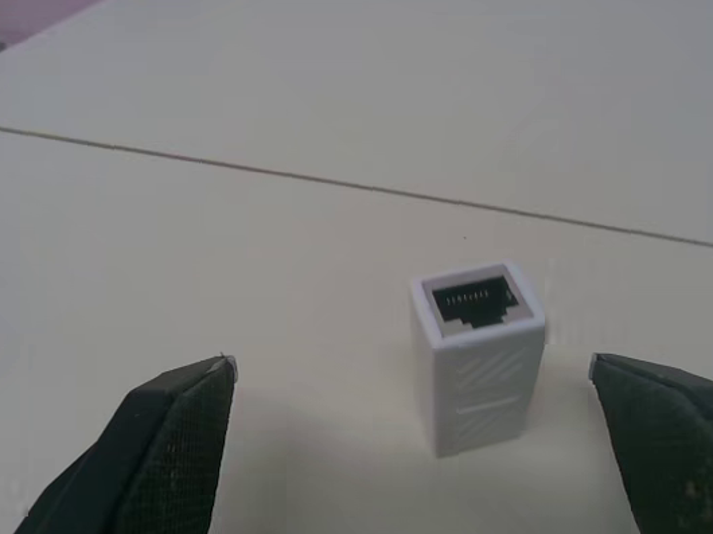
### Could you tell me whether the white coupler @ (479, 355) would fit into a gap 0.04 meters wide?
yes

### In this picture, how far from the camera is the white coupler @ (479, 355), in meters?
~0.092 meters

